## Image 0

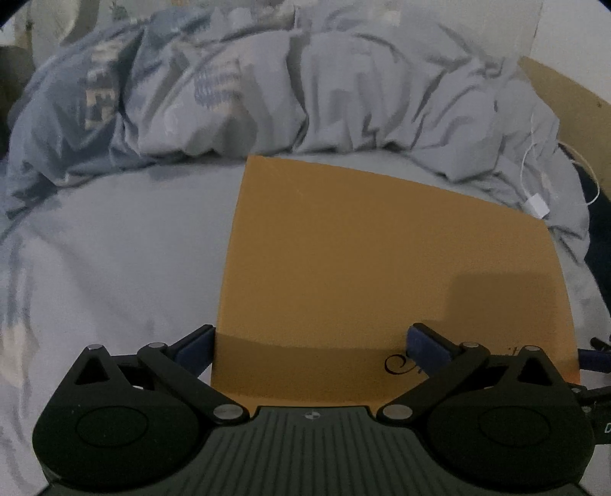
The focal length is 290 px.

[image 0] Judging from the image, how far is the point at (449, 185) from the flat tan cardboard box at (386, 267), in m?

0.414

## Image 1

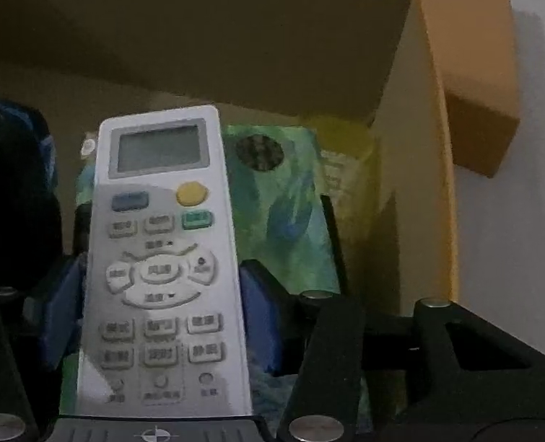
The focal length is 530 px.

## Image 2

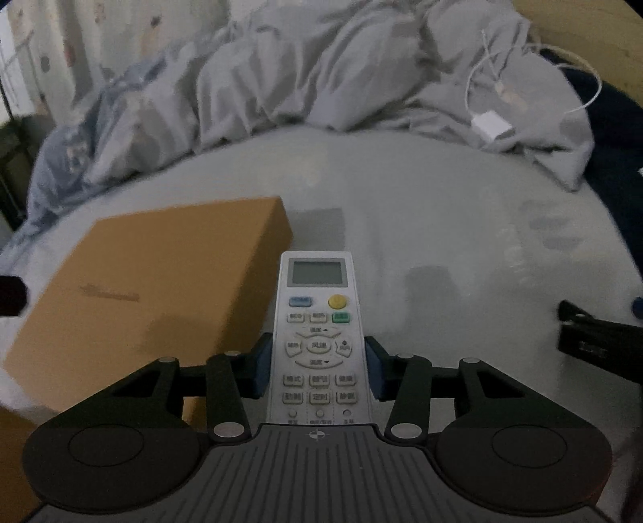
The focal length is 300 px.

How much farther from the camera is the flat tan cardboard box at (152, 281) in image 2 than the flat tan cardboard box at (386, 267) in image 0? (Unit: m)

0.064

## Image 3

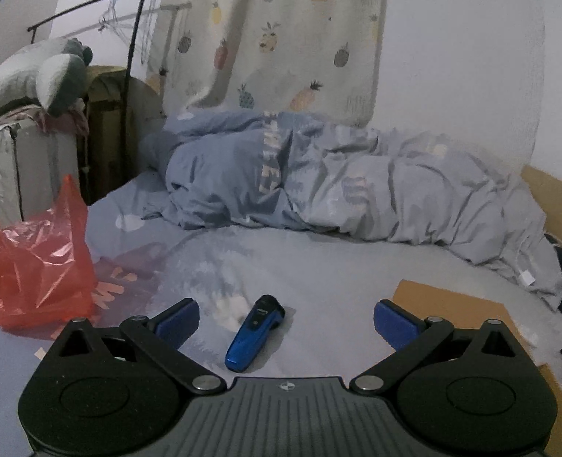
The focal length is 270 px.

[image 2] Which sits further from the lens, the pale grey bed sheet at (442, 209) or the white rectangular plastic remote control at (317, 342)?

pale grey bed sheet

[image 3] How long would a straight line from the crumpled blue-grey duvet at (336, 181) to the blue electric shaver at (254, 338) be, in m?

0.508

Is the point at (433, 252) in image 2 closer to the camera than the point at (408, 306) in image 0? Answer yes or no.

no

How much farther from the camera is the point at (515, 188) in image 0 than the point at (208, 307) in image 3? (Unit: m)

0.079

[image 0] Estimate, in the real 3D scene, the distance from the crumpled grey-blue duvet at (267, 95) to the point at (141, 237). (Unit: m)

0.284

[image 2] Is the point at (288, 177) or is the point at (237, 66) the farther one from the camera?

point at (237, 66)

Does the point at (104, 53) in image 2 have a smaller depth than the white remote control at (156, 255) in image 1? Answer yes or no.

no

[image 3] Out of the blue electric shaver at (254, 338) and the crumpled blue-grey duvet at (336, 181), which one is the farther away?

crumpled blue-grey duvet

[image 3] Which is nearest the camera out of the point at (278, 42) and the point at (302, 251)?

point at (302, 251)

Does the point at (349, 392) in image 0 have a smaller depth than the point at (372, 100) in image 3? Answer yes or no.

yes

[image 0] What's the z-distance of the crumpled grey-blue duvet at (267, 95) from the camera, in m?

0.391

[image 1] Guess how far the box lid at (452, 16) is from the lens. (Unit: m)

0.373

